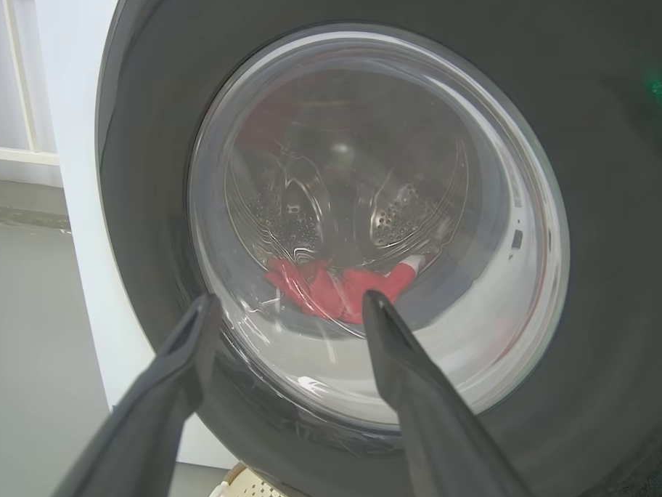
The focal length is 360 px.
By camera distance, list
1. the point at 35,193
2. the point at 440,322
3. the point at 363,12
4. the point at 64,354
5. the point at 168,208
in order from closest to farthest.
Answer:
the point at 363,12 → the point at 168,208 → the point at 440,322 → the point at 64,354 → the point at 35,193

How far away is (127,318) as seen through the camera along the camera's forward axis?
412 millimetres

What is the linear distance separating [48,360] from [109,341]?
1.445 ft

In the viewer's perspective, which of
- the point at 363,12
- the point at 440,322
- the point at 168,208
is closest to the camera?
the point at 363,12

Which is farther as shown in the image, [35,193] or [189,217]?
[35,193]

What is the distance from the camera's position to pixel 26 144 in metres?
1.20

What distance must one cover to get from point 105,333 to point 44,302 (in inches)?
25.46

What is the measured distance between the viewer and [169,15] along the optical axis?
263mm

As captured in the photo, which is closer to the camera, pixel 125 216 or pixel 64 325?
pixel 125 216

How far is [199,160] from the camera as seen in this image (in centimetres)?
34.8

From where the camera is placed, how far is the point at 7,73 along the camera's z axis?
1.10 metres

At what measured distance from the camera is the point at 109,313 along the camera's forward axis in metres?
0.41

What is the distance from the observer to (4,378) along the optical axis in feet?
2.09

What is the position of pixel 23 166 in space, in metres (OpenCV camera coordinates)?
(-1.192, -0.322, 1.276)

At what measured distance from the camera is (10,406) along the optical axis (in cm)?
58.7

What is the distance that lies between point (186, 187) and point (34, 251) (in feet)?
3.62

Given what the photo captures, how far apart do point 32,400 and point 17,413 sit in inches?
1.27

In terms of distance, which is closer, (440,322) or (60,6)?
(60,6)

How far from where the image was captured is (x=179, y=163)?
32.8 cm

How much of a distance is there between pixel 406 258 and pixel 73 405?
2.203 feet

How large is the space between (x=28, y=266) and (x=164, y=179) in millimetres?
1019

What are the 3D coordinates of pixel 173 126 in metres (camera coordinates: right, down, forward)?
(-0.140, -0.108, 0.310)

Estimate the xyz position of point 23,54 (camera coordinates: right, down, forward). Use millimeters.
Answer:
(-1008, -642, 1080)
